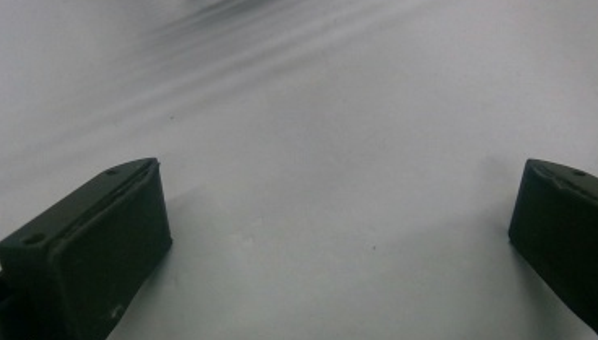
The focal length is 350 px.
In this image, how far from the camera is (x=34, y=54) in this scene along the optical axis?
0.123 m

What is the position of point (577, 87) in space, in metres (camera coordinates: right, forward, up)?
(0.092, 0.112, 0.027)

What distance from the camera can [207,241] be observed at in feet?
0.312

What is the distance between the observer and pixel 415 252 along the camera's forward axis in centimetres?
9.2

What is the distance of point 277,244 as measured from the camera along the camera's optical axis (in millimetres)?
94

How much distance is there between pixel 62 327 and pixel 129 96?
79mm

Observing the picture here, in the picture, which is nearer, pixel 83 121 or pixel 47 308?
pixel 47 308

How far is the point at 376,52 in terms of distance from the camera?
0.119 metres

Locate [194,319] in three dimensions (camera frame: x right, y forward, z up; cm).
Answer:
(-2.6, 8.7, -3.7)

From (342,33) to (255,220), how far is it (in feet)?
0.237

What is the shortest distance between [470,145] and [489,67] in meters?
0.032

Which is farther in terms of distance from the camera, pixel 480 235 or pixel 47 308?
pixel 480 235

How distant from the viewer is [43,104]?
0.377 feet

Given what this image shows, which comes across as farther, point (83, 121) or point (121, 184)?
point (83, 121)

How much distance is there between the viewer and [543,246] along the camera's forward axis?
0.073 meters

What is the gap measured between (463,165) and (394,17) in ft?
0.198

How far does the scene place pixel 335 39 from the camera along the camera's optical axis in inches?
4.82

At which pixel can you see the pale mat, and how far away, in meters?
(338, 104), 0.111 meters
